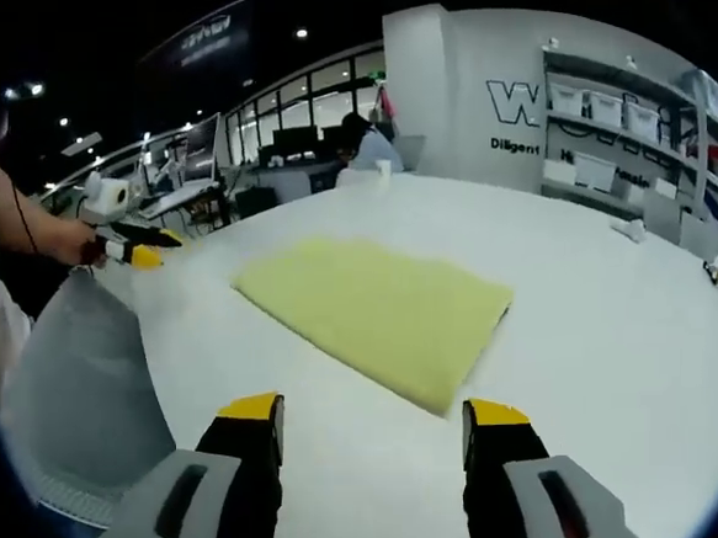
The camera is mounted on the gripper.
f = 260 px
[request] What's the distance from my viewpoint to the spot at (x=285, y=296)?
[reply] 35.0 centimetres.
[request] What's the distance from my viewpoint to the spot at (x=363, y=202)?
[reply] 76.4 centimetres.
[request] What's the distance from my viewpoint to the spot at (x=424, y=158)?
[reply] 247.8 centimetres.
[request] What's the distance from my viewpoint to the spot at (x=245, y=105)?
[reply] 518.9 centimetres.
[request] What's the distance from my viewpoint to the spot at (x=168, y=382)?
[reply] 21.7 centimetres.
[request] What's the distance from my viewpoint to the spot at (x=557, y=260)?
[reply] 37.7 centimetres.
